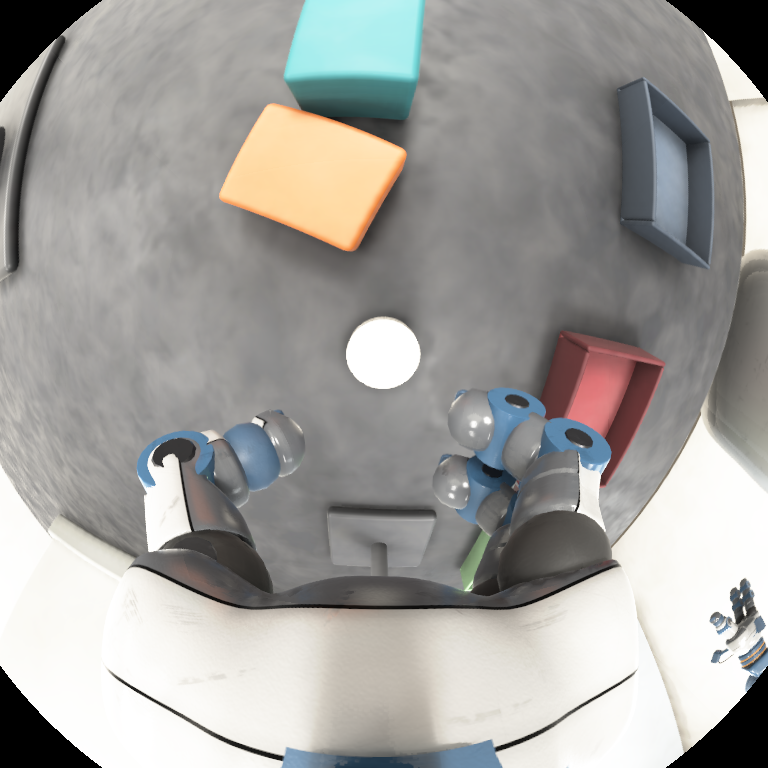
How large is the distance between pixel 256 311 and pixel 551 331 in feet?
0.65

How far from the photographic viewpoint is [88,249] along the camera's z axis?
0.417 ft

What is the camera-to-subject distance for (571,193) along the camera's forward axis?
0.13 meters

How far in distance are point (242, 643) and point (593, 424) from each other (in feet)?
0.90

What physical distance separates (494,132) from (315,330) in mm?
170

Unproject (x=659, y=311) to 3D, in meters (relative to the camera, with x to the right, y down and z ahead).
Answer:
(0.243, -0.064, 0.164)

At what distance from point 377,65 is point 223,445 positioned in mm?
160

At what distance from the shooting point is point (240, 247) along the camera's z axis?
0.15m

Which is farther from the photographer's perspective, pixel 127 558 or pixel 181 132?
pixel 127 558

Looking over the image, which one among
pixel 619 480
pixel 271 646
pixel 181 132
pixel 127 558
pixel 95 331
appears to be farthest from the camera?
pixel 127 558

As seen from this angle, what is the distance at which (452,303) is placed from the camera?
16.6cm

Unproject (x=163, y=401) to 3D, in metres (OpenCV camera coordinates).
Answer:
(-0.185, 0.015, 0.191)

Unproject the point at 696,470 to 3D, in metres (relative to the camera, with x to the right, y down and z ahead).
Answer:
(2.474, 0.685, 1.213)

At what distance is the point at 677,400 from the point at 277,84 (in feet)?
1.53

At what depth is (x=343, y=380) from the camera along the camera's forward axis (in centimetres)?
18.7

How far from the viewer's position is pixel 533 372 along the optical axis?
18.8cm

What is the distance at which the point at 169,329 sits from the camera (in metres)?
0.17

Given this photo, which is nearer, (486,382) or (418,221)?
(418,221)

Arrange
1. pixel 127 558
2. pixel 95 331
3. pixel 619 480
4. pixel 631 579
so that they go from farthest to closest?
pixel 631 579, pixel 127 558, pixel 619 480, pixel 95 331

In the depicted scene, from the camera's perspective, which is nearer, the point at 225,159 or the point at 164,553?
the point at 164,553

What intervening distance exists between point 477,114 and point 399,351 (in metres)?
0.16

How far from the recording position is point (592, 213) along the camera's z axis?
135 mm

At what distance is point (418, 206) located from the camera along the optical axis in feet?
0.46
